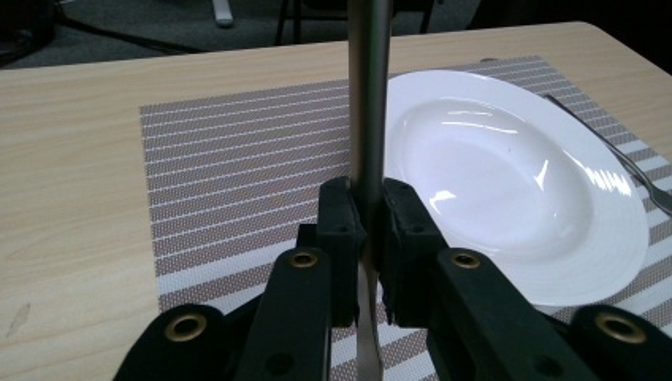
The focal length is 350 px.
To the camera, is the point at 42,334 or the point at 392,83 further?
the point at 392,83

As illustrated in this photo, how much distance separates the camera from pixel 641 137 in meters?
0.351

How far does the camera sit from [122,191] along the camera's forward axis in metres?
0.226

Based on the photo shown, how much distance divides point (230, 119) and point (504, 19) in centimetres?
138.3

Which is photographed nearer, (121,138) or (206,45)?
(121,138)

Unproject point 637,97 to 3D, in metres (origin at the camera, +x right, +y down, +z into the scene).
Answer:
(0.353, -0.109, 0.399)

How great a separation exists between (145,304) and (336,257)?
15.9 centimetres

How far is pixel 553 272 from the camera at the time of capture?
0.669ft

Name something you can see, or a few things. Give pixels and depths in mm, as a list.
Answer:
- round white ceramic plate (507,173): 279 mm
- slim silver metal knife (368,96): 78 mm
- striped woven placemat (238,159): 256 mm

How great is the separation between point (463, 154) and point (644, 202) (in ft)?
0.541

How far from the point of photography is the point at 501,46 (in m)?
0.428

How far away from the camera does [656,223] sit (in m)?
0.281

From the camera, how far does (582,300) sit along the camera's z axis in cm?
18.6

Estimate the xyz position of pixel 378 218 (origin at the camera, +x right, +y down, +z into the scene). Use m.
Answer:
(0.011, 0.007, 0.093)

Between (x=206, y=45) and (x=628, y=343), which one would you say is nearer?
(x=628, y=343)

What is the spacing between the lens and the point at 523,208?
0.849 feet

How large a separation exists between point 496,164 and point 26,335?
322mm

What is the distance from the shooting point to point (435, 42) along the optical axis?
40.9cm
